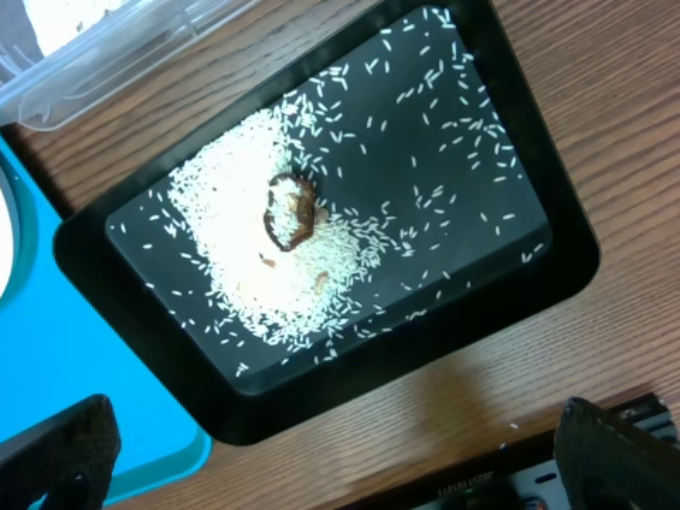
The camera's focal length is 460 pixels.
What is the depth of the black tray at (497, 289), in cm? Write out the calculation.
Real span ≈ 19.4 cm
Edges: (254, 91), (391, 379)
Apparent span = sqrt((391 - 254)^2 + (379 - 91)^2) = 319 px
Depth = focal length * real span / apparent span = 460 * 19.4 / 319 = 28.0 cm
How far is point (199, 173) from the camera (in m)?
0.281
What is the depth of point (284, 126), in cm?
26.8
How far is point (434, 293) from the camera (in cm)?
30.6
